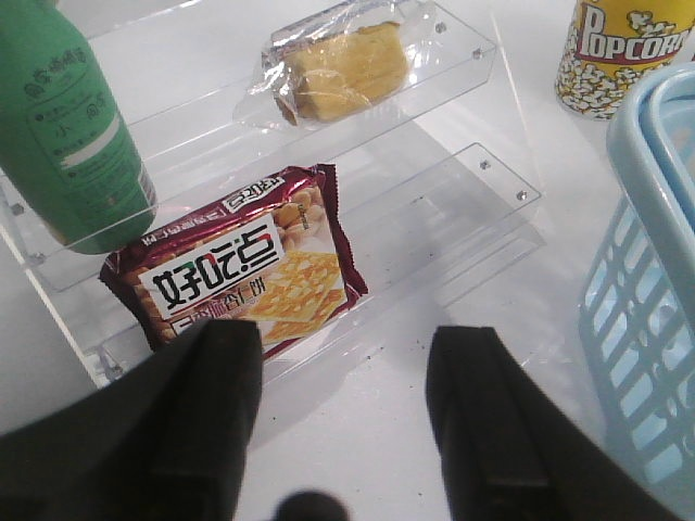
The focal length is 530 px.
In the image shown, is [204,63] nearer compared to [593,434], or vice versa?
[593,434]

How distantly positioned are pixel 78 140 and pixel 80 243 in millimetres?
67

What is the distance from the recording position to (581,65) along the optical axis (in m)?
0.508

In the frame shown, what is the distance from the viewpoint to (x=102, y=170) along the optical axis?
282 mm

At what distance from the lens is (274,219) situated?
1.037 feet

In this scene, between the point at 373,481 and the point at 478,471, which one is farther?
the point at 373,481

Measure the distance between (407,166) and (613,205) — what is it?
0.184 meters

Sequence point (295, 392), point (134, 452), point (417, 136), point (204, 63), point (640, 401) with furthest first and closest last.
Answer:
point (204, 63) → point (417, 136) → point (295, 392) → point (640, 401) → point (134, 452)

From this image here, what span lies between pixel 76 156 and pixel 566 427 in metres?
0.259

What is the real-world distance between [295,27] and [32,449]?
0.998 ft

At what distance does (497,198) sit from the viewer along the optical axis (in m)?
0.482

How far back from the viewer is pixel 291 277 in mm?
349

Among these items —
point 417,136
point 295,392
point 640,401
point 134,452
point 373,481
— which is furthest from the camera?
point 417,136

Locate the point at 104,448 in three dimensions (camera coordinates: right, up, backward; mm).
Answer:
(-32, -28, -70)

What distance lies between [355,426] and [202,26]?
1.724ft

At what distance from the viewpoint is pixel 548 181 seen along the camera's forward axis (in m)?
0.492

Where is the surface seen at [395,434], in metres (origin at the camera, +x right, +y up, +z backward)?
(0.032, -0.133, -0.358)

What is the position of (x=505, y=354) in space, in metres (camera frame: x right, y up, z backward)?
(0.030, -0.023, -0.103)

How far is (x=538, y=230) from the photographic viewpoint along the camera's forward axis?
458mm

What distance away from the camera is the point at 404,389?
0.377 m

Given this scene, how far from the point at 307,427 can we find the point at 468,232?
0.210 meters

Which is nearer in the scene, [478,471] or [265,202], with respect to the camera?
[478,471]

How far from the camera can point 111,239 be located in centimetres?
30.4
